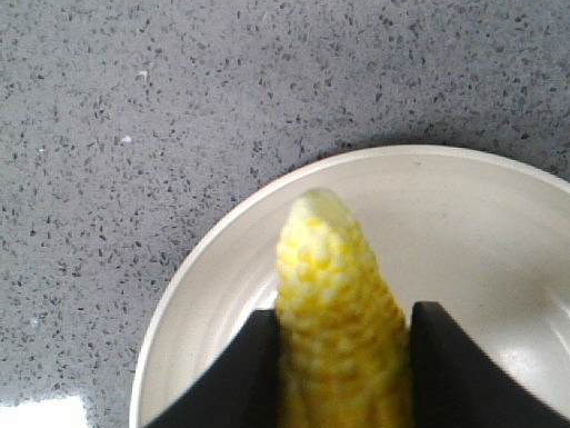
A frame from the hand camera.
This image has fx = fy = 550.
[request] Which way should the end effector shift to line up with the cream plate, left or right?
[reply] Looks like right.
[request] How much approach distance remains between the fingertips and the cream plate? No need to be exact.
[reply] 6 centimetres forward.
